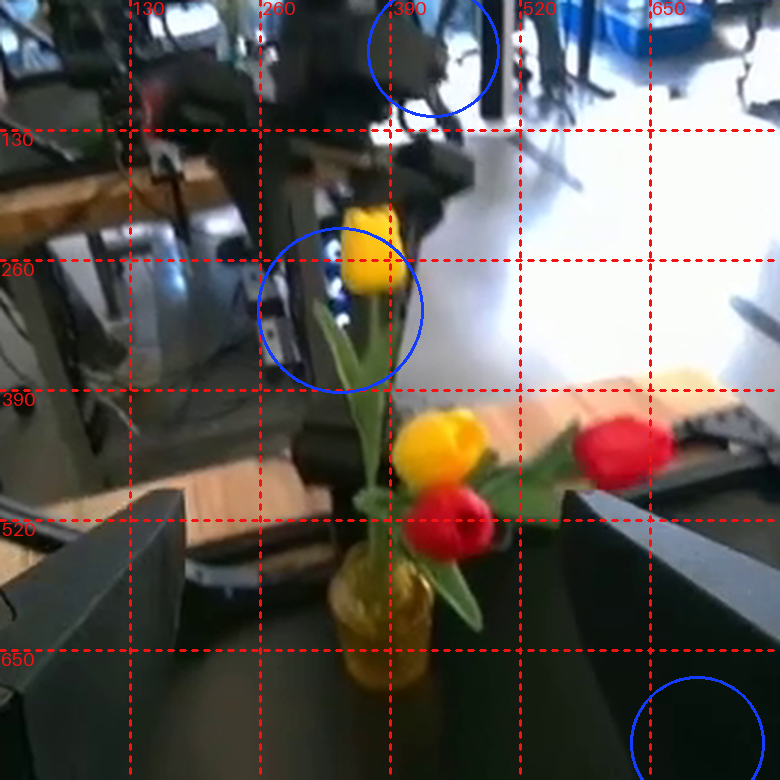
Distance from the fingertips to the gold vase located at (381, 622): 18 inches.
